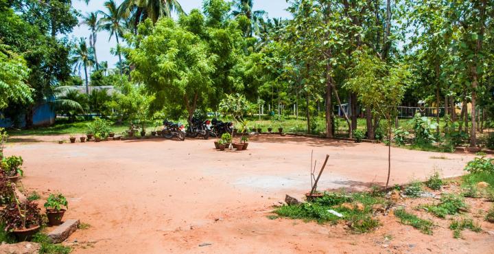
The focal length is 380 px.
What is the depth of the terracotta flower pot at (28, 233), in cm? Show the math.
Endpoints: (12, 233), (40, 227)
Actual span: about 36.8 cm
Span in pixels = sqrt((40 - 12)^2 + (233 - 227)^2) = 29 px
Distance from the camera = focal length * actual span / span in pixels = 380 * 36.8 / 29 = 482.2 cm
